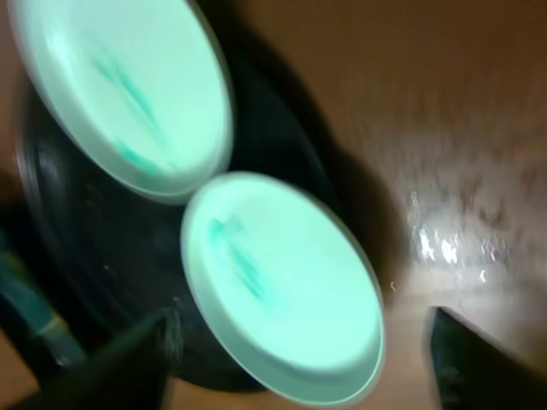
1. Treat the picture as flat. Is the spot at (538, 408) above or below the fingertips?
below
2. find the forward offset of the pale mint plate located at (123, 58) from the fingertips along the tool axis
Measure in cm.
21.7 cm
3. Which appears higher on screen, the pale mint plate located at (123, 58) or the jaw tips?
the pale mint plate located at (123, 58)
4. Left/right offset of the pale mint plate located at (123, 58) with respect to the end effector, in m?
left: 0.129 m
